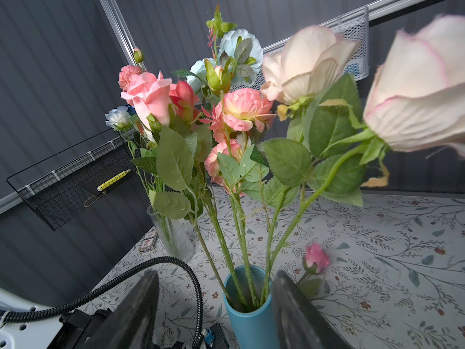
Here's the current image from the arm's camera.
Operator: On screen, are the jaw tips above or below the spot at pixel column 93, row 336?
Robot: above
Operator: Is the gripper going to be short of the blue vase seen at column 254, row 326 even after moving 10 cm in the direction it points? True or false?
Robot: false
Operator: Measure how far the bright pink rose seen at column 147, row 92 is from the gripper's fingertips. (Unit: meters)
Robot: 0.180 m
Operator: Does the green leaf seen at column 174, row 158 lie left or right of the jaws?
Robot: left
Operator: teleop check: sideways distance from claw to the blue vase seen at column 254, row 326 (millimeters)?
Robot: 50 mm right
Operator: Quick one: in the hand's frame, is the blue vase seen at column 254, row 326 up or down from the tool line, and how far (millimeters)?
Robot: 185 mm down
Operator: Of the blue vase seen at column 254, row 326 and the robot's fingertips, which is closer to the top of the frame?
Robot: the robot's fingertips
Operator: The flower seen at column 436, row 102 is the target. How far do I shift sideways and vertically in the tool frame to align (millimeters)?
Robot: 110 mm right, then 72 mm up
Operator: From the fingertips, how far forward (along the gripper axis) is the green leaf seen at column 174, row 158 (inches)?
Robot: 5.5 in
